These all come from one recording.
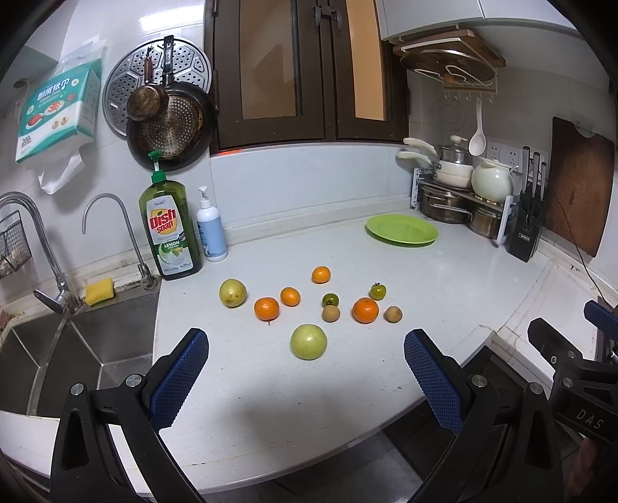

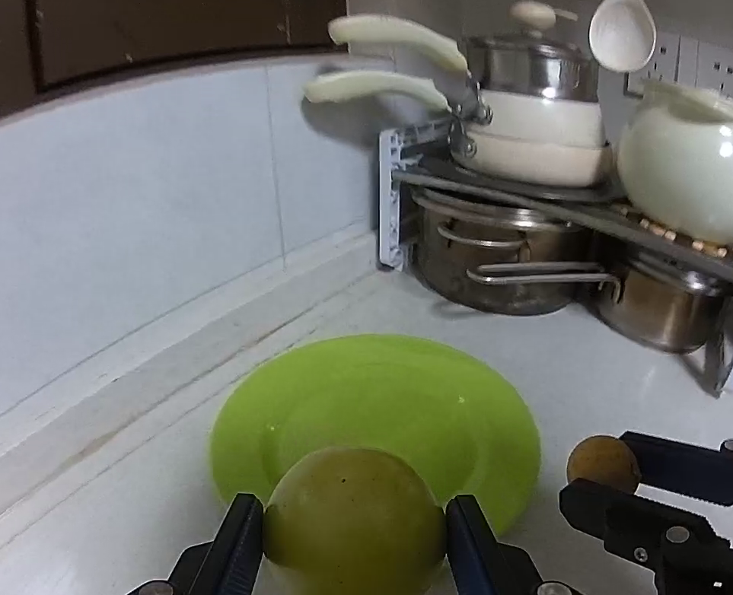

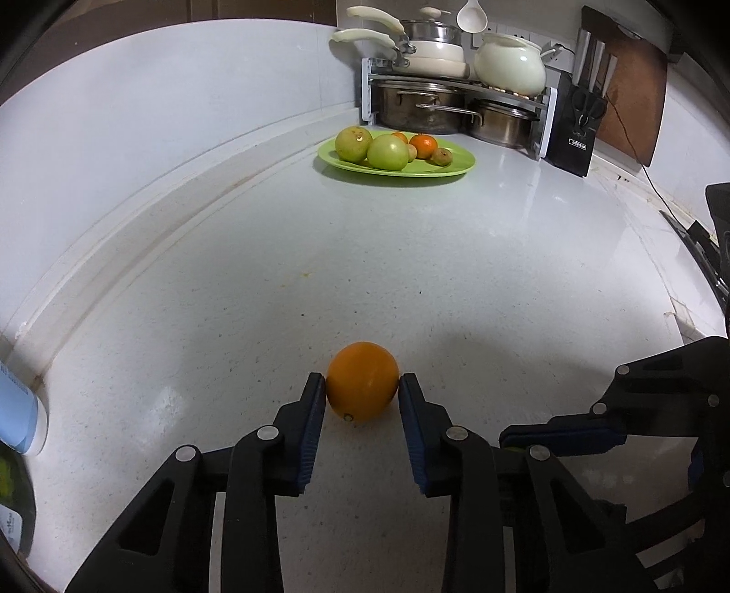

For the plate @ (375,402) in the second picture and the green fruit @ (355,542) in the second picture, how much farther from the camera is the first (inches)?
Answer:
about 10.2 inches
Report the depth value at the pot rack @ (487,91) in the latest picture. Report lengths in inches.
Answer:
about 14.9 inches
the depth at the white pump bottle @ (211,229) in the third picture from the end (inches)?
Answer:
about 20.7 inches
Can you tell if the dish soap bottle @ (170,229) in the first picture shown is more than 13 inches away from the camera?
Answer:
yes
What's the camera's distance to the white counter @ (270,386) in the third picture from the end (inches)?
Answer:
about 10.9 inches
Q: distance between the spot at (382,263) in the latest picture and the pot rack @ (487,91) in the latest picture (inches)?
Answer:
about 18.9 inches
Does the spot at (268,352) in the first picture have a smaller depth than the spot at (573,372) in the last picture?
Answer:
no
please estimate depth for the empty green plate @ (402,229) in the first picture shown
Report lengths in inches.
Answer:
about 27.2 inches
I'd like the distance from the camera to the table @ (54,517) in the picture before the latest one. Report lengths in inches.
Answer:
about 9.8 inches
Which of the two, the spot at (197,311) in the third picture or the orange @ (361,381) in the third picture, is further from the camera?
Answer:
the spot at (197,311) in the third picture
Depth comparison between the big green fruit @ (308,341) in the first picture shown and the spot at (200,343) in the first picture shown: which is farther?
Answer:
the big green fruit @ (308,341) in the first picture shown
